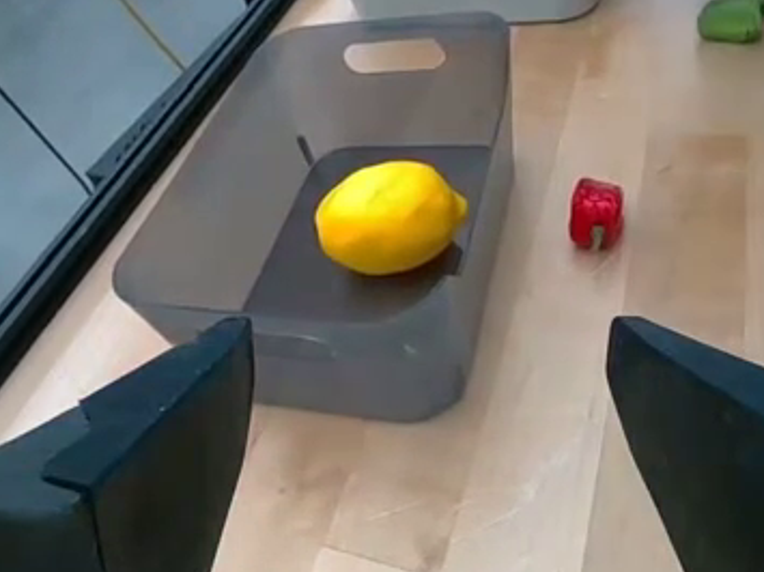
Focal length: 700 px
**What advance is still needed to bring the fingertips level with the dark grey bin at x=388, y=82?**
30.0 cm

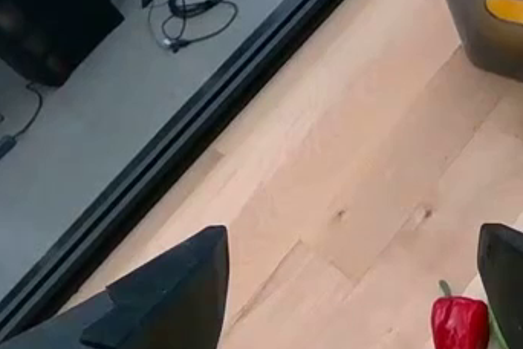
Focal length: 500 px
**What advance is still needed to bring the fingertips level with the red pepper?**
7.8 cm

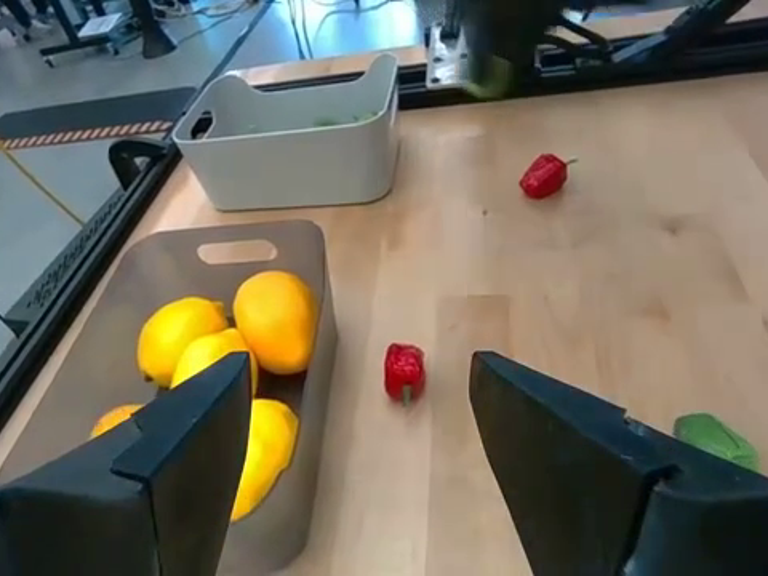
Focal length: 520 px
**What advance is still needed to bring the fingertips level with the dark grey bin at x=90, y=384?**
17.2 cm

